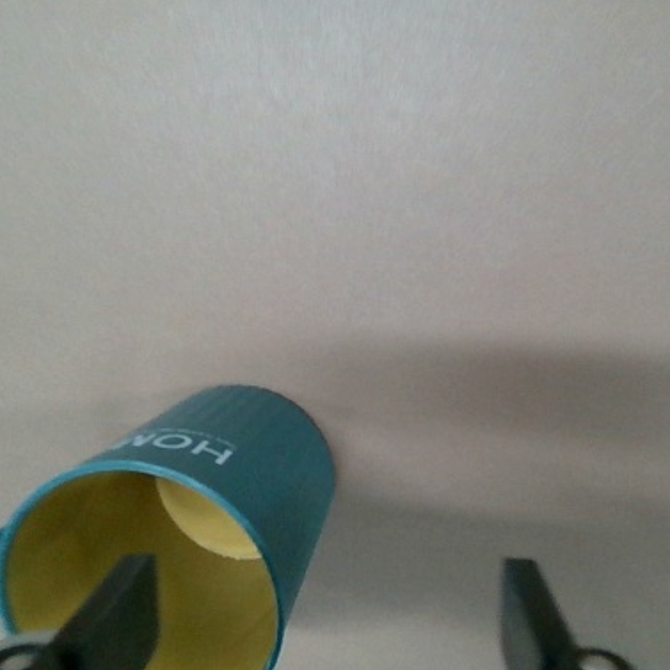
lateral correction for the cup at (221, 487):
left
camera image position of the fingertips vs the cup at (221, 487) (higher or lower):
lower
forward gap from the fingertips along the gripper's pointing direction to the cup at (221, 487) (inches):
0.9
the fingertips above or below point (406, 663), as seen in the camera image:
above
